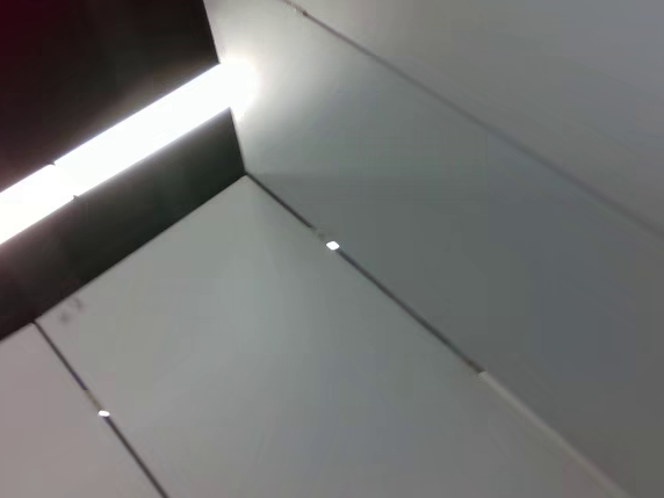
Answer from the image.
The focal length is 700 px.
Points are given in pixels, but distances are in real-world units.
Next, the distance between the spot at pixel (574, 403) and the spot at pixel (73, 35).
61.4 inches
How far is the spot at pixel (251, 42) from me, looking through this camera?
37.6 inches
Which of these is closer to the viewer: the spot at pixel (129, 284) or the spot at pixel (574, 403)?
The spot at pixel (574, 403)
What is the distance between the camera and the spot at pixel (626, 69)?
20.5 inches
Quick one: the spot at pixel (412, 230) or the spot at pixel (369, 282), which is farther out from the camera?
The spot at pixel (369, 282)
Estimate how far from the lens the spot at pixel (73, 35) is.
72.2 inches
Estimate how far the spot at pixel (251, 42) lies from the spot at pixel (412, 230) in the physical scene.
13.2 inches
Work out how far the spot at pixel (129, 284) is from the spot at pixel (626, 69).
33.1 inches
